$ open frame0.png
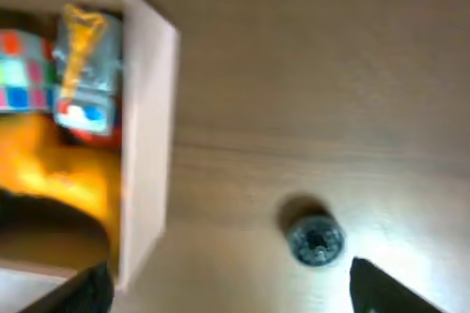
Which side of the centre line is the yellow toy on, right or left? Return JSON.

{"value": "left"}

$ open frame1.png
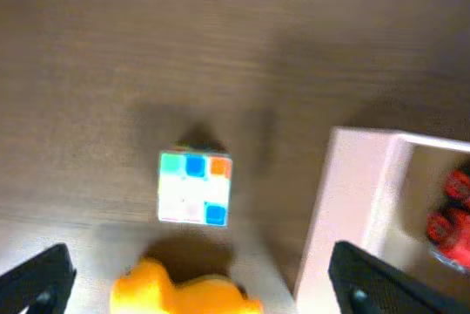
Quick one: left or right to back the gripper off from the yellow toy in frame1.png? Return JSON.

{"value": "right"}

